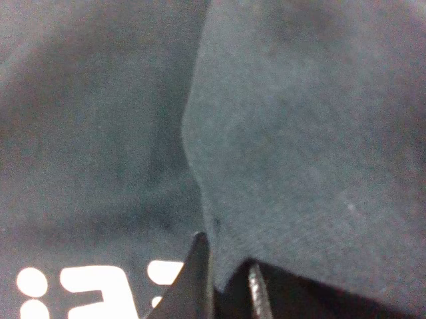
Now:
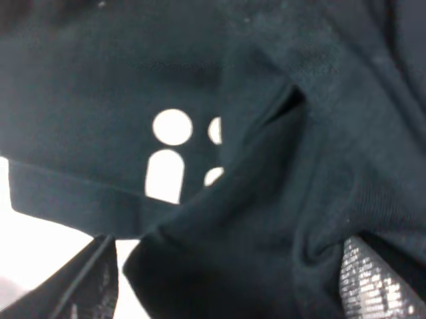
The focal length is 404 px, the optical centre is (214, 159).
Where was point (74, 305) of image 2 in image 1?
on the gripper
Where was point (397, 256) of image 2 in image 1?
on the gripper
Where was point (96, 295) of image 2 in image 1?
on the gripper
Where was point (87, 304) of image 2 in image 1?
on the gripper
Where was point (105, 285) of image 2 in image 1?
on the gripper
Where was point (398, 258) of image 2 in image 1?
on the gripper
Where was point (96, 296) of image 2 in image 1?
on the gripper
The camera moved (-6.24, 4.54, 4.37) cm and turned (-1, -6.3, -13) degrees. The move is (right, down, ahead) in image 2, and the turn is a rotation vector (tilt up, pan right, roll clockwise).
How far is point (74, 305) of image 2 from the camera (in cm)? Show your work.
Same point in image 1: it moves with the camera, so can't triangulate
Depth ≈ 9.2 cm
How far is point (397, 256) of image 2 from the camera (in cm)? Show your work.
Same point in image 1: it moves with the camera, so can't triangulate
Depth ≈ 10.1 cm
